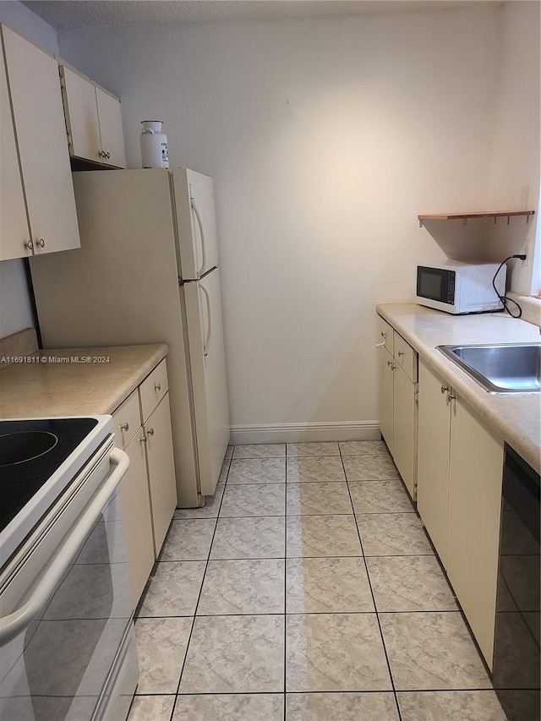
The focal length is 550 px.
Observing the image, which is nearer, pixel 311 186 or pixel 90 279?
pixel 90 279

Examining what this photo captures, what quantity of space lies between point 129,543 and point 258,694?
64cm

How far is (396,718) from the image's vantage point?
1.64m

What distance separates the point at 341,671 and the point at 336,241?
232cm

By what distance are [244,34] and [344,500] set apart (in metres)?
2.61

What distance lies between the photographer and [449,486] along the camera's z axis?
6.68 ft

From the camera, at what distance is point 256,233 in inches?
132

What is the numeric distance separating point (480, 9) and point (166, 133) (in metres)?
1.85

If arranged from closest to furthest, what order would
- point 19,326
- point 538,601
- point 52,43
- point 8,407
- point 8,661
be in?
point 8,661
point 538,601
point 8,407
point 19,326
point 52,43

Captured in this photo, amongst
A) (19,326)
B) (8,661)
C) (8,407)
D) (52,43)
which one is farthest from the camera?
(52,43)

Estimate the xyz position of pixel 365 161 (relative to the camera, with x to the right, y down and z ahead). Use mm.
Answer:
(556, -1161, 3242)

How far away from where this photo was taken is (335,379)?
3564 millimetres

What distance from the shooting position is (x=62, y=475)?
1.29 m

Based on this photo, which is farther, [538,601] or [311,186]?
[311,186]

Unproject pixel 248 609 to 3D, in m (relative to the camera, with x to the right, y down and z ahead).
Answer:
(-0.09, 0.96, 2.13)

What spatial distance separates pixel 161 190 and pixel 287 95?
3.80 ft

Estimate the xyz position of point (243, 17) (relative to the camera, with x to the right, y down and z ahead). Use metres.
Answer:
(-0.15, -1.87, 3.02)

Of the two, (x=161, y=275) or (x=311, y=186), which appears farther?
(x=311, y=186)

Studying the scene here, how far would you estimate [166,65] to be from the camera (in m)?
3.13

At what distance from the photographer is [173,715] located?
169 centimetres

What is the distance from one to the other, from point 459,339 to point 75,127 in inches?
75.0

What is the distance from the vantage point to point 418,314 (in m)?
3.00

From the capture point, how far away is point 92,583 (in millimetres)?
1381
